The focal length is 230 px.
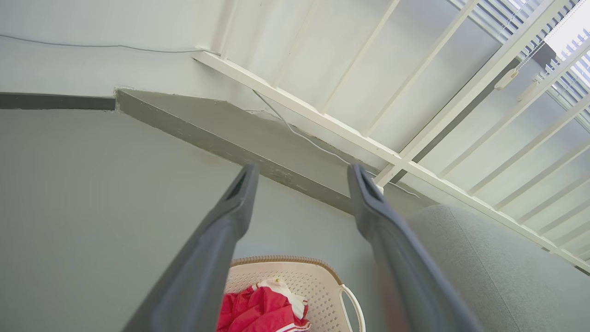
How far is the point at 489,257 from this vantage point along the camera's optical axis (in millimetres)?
476

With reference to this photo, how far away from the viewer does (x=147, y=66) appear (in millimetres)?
659

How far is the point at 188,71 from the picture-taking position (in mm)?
747

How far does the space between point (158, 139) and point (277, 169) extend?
0.391 meters

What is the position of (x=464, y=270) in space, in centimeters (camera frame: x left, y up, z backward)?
(-37.4, -24.7, -47.2)

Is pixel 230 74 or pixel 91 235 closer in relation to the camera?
pixel 91 235

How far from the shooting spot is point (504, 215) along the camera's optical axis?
1.010 metres

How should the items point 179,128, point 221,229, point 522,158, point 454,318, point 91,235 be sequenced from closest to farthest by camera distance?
point 454,318, point 221,229, point 91,235, point 179,128, point 522,158

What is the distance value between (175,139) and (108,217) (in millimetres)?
324

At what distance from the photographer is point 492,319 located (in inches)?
15.24

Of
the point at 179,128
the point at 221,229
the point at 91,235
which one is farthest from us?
the point at 179,128

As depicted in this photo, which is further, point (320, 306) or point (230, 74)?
point (230, 74)

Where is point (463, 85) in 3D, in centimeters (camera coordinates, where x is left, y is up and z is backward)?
(-64.7, 27.5, -83.2)

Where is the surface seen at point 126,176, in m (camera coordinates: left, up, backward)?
(0.428, -0.047, -0.563)

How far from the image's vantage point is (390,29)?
715mm

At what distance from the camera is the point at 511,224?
1.009 m

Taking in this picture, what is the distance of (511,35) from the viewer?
683mm

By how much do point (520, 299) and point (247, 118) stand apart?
91.1cm

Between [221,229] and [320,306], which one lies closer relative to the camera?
[221,229]

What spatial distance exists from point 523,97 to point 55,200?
139.5cm

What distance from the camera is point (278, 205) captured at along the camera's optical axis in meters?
0.740

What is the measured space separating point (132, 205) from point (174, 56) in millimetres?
459

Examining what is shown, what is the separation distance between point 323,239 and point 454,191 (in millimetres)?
646
